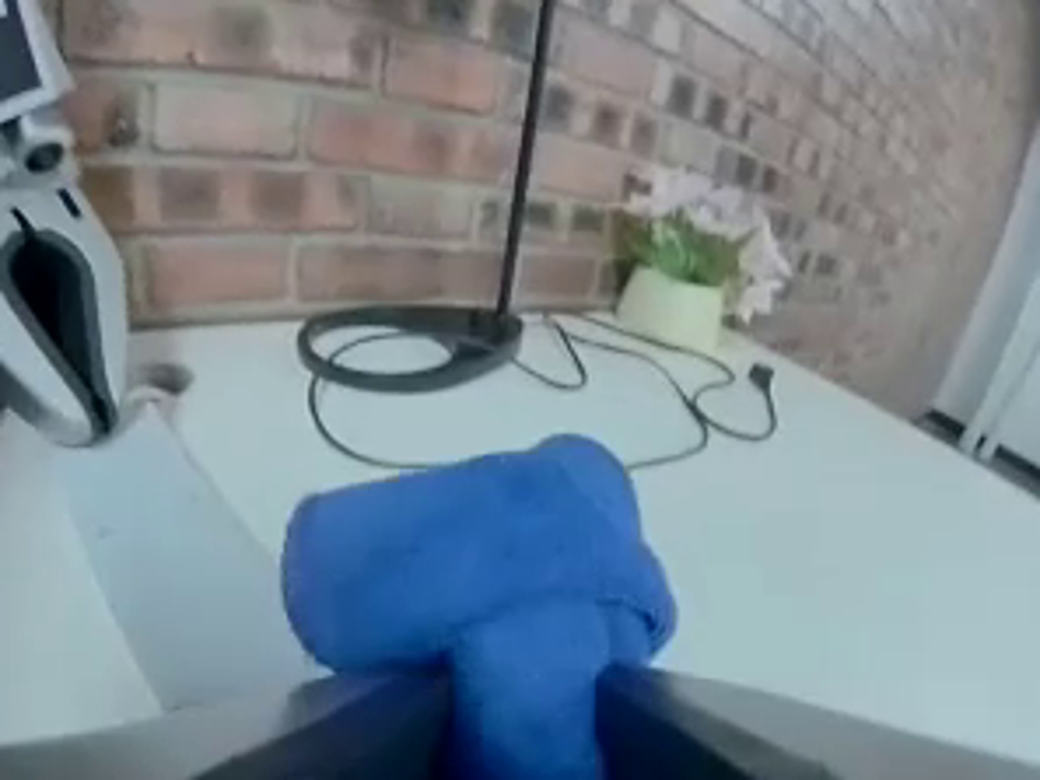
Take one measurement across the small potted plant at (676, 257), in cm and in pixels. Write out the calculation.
Actual size ≈ 19.6 cm
Endpoints: (621, 237), (776, 293)
Size in pixels = √((776 - 621)² + (293 - 237)²) = 165 px
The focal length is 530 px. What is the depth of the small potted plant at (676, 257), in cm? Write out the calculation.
Depth = focal length × actual size / size in pixels = 530 × 19.6 / 165 = 63.0 cm
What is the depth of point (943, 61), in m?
1.047
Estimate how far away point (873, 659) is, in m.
0.227
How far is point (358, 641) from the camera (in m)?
0.101
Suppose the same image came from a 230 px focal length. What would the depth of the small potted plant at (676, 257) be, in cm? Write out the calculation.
Depth = focal length × actual size / size in pixels = 230 × 19.6 / 165 = 27.3 cm
